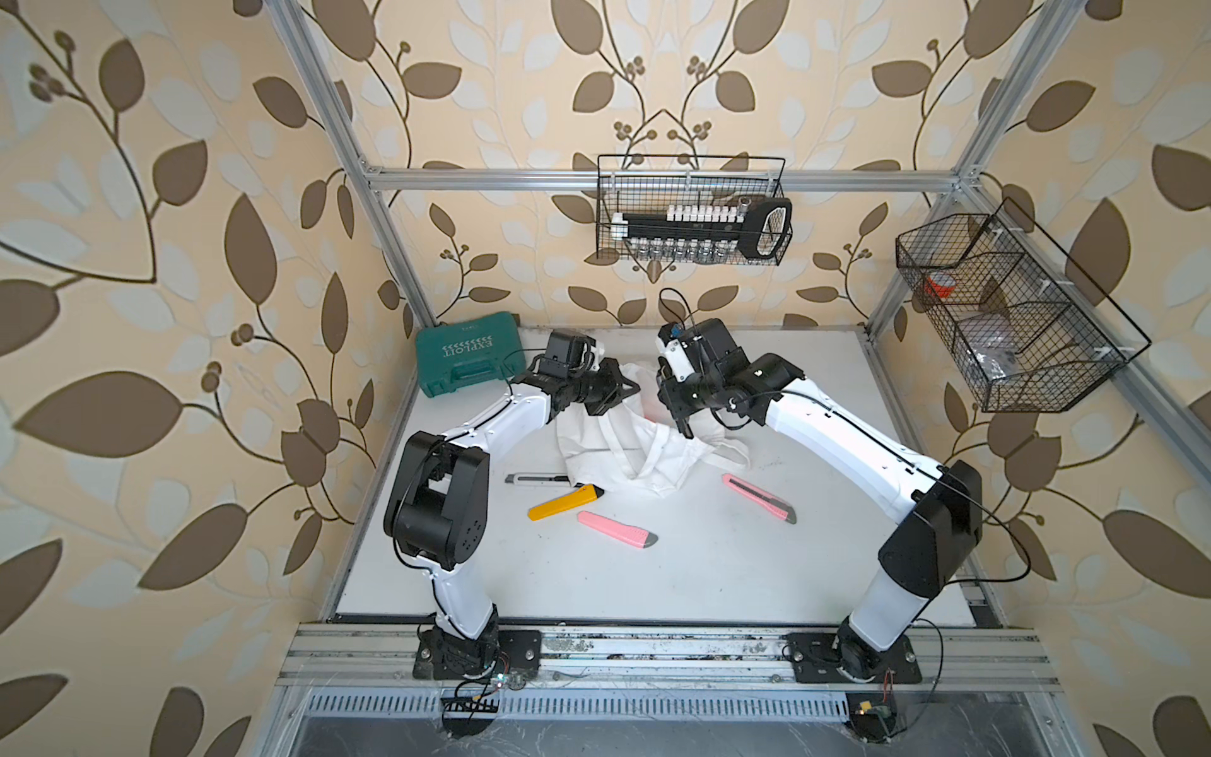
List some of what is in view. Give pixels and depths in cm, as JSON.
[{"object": "green plastic tool case", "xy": [479, 349], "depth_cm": 111.9}, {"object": "aluminium front rail", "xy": [946, 661], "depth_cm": 72.0}, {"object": "black socket bit holder", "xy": [681, 233], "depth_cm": 87.3}, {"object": "red item in basket", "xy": [937, 283], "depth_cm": 88.8}]
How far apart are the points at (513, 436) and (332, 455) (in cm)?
50.0
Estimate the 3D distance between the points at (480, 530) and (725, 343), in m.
0.383
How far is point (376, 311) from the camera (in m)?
1.028
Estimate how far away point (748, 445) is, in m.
0.933
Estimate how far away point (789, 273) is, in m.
1.132
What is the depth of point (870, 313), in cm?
123.4
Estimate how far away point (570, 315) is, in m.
1.220
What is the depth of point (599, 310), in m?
1.217
